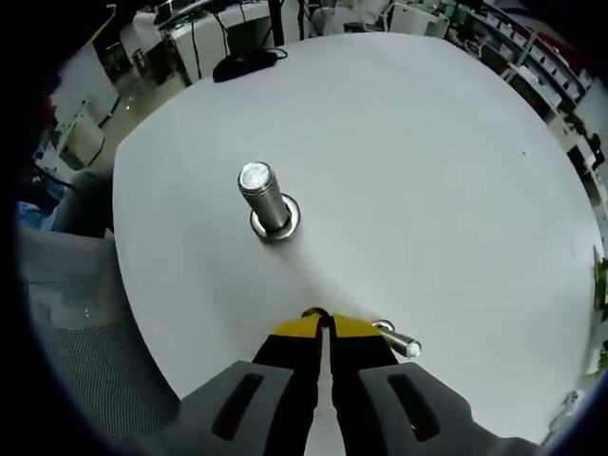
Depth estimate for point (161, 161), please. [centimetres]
18.0 cm.
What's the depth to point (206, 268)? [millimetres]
142 mm.
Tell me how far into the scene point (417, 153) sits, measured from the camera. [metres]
0.184 m.
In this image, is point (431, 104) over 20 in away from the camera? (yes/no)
No.
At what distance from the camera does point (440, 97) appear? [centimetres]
23.3 cm.
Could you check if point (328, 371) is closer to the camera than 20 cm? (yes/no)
Yes.
